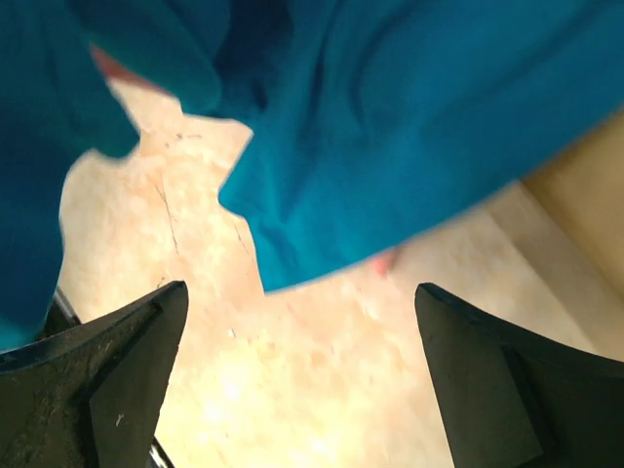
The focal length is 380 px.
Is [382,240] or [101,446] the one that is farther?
[382,240]

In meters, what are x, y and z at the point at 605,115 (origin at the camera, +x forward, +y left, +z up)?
(0.147, -0.114, 0.047)

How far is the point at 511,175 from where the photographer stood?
0.15 metres

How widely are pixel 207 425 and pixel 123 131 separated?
290 millimetres

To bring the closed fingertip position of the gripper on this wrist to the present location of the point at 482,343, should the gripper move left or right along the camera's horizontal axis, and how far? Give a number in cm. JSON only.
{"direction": "right", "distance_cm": 4.6}

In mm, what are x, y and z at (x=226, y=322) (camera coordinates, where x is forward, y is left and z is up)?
(319, 71, -71)

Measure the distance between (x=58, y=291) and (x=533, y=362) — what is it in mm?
554

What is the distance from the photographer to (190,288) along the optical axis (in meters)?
0.34

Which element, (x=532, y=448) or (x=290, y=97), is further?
(x=290, y=97)

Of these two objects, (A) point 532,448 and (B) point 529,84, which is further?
(B) point 529,84

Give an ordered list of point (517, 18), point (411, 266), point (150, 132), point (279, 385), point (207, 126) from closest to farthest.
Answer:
point (517, 18), point (411, 266), point (279, 385), point (207, 126), point (150, 132)

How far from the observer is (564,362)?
72 mm

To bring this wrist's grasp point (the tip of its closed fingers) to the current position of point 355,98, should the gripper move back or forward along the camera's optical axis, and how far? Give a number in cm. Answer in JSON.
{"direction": "forward", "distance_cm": 3.5}

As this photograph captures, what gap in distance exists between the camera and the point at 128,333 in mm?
100

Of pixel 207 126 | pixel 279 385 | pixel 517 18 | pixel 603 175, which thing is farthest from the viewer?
pixel 207 126

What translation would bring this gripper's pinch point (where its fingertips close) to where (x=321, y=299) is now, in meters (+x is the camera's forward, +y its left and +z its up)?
(0.117, -0.010, -0.023)

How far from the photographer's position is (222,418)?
0.33 meters

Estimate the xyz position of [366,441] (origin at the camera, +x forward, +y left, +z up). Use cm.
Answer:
(25.2, -3.6, -13.5)

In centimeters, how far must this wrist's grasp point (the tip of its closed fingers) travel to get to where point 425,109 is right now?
9.1

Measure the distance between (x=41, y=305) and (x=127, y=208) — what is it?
11.81 inches

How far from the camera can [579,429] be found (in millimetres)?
63

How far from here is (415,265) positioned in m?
0.23

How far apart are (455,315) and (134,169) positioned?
14.26 inches

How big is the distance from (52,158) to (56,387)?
8.4 centimetres

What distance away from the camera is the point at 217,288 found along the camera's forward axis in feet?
1.06

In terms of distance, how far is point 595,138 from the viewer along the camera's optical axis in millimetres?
177

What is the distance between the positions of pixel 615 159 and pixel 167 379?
0.21m
